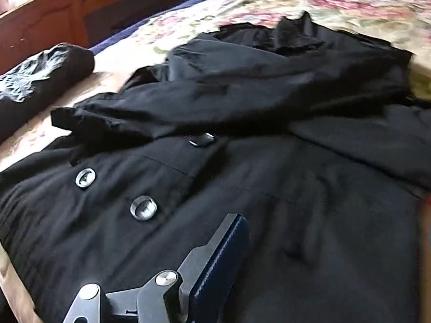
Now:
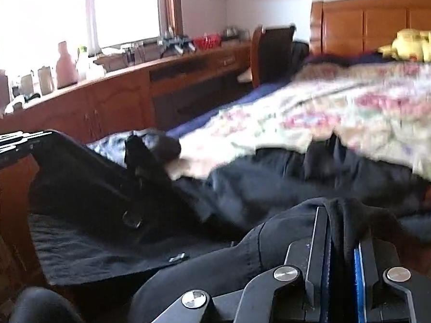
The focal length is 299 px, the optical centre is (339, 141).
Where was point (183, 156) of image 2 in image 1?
[96, 71]
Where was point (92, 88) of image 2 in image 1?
[18, 14]
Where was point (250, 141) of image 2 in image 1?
[174, 44]
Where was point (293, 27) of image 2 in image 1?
out of view
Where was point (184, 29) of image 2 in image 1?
out of view
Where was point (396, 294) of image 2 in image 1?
on the gripper
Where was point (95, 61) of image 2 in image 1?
out of view
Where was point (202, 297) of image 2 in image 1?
on the gripper
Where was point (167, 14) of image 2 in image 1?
out of view
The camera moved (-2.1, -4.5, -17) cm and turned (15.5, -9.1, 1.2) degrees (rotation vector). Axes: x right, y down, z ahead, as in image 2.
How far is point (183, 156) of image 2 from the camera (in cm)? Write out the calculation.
Same point in image 1: (96, 71)
Lens distortion: too large to triangulate
Depth by eye: about 77.0 cm
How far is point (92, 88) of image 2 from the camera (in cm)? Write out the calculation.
Same point in image 1: (18, 14)
Lens distortion: too large to triangulate
Depth by eye: about 94.7 cm
